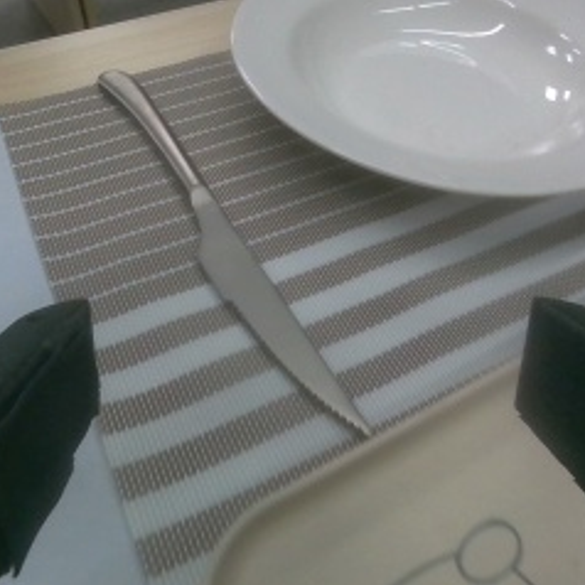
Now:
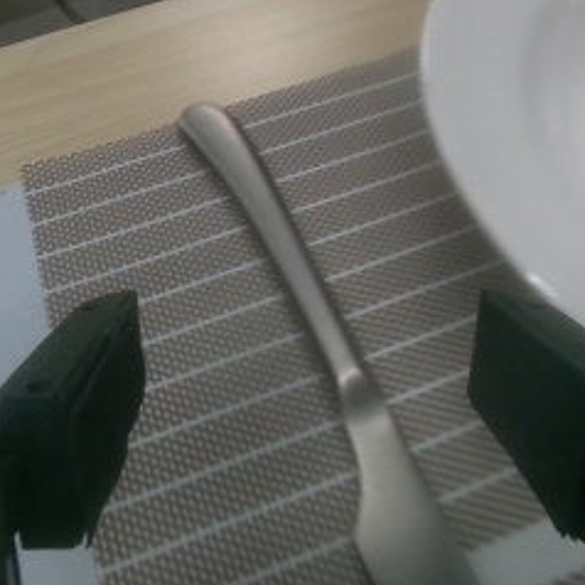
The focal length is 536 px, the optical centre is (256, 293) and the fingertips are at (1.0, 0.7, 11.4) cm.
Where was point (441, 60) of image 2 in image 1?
[242, 36]
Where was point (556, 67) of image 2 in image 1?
[311, 48]
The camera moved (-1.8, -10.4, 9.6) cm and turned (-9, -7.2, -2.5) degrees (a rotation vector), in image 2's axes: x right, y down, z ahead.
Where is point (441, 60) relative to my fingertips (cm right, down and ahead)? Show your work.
In image 1: (242, 36)
Lens distortion: small
Corrected for the turn = (242, 36) rotated by (9, 7.2, 2.5) degrees = (326, -78)
Disparity in y = -78 - 60 = -138 px
Pixels from centre = -78 - 293 = -371 px
Depth = (focal length * move down - pixels from centre * move ahead) / disparity = (536 * (-10.4) - (-371) * 9.6) / (-138) = (-5574.4 - (-3561.6)) / (-138) = -2012.8 / (-138) = 14.6 cm
Right of the camera = (x - centre x) * depth / focal length = (441 - 256) * 14.6 / 536 = 5.0 cm
Down from the camera = (y - centre y) * depth / focal length = (60 - 293) * 14.6 / 536 = -6.3 cm
Offset = (right, down, depth) - fingertips = (5.0, -6.3, 14.6) - (1.0, 0.7, 11.4) = (4.0, -7.0, 3.2) cm
Between the fingers? no
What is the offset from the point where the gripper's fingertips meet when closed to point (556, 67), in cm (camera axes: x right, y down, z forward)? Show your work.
In image 1: (311, 48)
Lens distortion: small
Corrected for the turn = (311, 48) rotated by (9, 7.2, 2.5) degrees = (403, -66)
Disparity in x = 403 - 556 = -153 px
Pixels from centre = 403 - 256 = 147 px
Depth = (focal length * move right - pixels from centre * move ahead) / disparity = (536 * (-1.8) - 147 * 9.6) / (-153) = (-964.8 - 1411.2) / (-153) = -2376 / (-153) = 15.5 cm
Right of the camera ≈ 8.8 cm
Down from the camera ≈ -6.6 cm
Offset = (right, down, depth) - fingertips = (8.8, -6.6, 15.5) - (1.0, 0.7, 11.4) = (7.8, -7.3, 4.1) cm
Between the fingers? no
